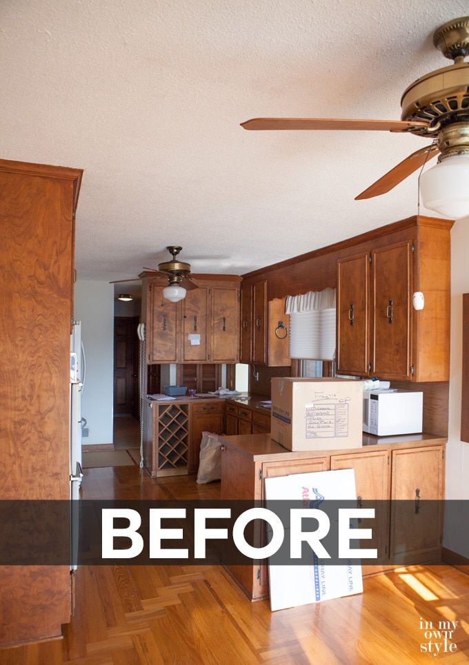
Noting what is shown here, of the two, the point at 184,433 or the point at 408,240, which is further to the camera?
the point at 184,433

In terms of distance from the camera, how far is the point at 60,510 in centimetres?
250

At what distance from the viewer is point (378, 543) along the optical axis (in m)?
3.32

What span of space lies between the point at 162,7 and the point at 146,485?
4.73m

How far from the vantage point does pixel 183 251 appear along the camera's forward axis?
4.64 meters

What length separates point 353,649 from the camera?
8.01ft

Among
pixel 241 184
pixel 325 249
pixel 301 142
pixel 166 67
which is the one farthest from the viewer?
pixel 325 249

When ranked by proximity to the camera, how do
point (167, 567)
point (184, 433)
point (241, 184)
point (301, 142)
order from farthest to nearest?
point (184, 433), point (167, 567), point (241, 184), point (301, 142)

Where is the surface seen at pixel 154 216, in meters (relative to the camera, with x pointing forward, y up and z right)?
(3.33, 0.80, -0.55)

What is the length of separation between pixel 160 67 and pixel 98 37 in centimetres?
21

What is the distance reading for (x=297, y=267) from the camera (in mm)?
4930

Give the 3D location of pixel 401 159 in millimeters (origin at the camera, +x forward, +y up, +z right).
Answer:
(2246, 802, 772)

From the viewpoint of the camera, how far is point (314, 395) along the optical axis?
2.99 m

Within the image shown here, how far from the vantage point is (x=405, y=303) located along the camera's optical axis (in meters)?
3.35

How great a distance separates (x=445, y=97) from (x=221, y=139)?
101 centimetres

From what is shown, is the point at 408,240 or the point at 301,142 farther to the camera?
the point at 408,240

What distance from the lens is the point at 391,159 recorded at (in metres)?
2.25

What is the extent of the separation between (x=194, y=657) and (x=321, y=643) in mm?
647

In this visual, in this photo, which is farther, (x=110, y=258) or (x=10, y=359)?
(x=110, y=258)

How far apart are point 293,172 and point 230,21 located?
3.92ft

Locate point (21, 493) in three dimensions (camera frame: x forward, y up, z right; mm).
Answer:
(2430, -809, -1067)

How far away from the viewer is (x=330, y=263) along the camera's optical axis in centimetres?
439

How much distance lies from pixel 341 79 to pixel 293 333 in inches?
156
